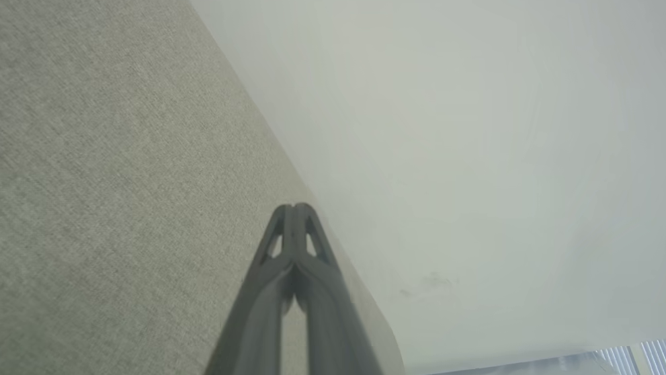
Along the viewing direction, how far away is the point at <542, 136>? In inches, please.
26.3
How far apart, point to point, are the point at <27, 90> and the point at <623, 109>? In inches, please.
32.9
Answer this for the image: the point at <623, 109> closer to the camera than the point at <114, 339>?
no
